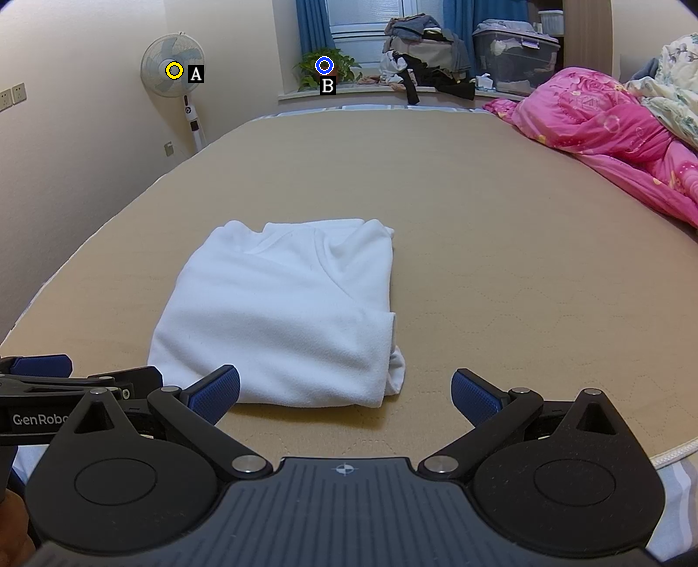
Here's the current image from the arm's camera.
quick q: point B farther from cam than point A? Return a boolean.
true
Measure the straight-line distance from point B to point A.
Straight line: 1.10m.
